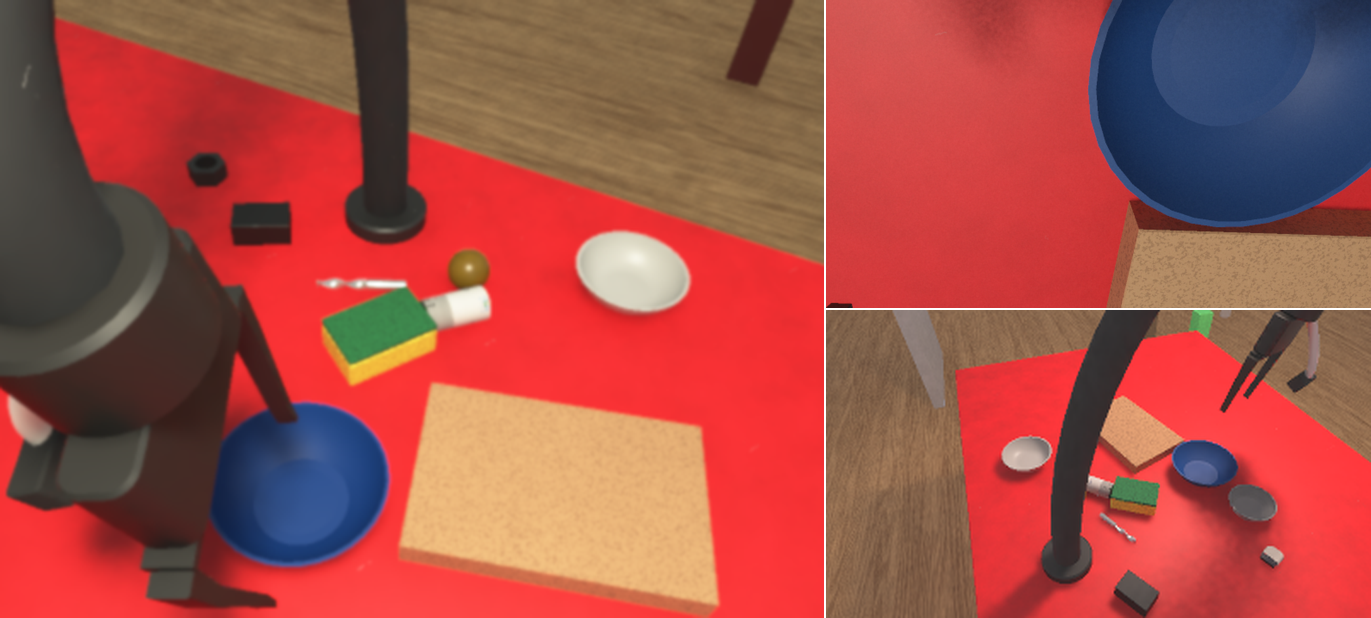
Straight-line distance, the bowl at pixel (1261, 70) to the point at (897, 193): 18 cm.
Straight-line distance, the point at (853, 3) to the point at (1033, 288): 17 cm.
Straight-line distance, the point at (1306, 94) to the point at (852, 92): 20 cm.
